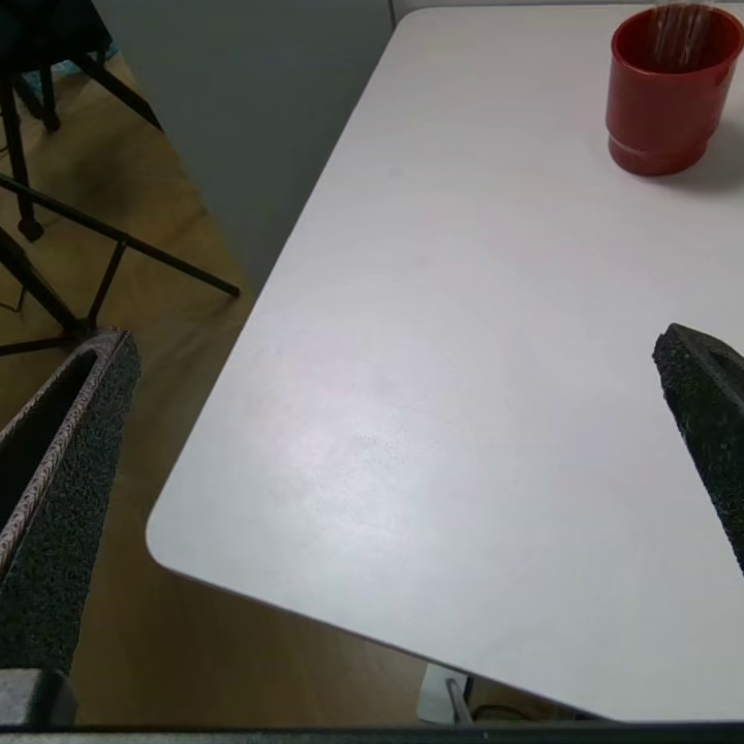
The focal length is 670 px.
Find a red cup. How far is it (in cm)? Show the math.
Location: (665, 104)
Endpoints: (609, 86), (725, 95)
Apparent span = √((725 − 609)² + (95 − 86)²) = 116 px
True span ≈ 7.4 cm
Depth = focal length × true span ÷ apparent span = 670 × 7.4 ÷ 116 = 42.7 cm
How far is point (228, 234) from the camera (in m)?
1.24
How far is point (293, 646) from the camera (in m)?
1.16
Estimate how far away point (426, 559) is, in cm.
38.5
